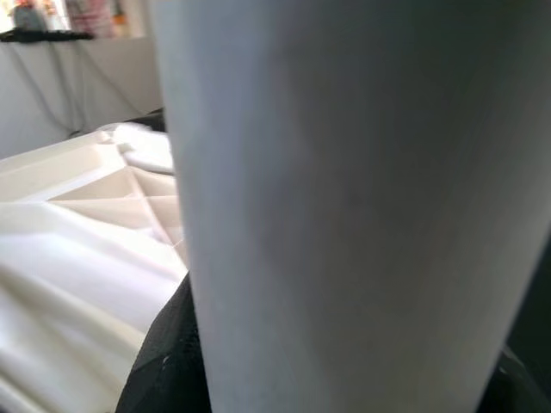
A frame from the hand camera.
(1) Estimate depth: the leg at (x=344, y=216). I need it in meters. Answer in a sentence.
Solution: It's 0.05 meters away.
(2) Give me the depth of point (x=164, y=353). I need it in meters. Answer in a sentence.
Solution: I'd say 0.06 meters.
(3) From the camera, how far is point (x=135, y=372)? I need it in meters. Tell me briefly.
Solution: Somewhere near 0.06 meters.
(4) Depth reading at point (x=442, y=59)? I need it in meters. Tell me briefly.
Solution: Around 0.04 meters.
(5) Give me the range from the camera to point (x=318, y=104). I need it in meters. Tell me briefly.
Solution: Estimated at 0.04 meters.
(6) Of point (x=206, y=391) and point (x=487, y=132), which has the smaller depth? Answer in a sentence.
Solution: Point (x=487, y=132) is nearer.
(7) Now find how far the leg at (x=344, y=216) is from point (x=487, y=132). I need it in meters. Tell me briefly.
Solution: 0.02 meters
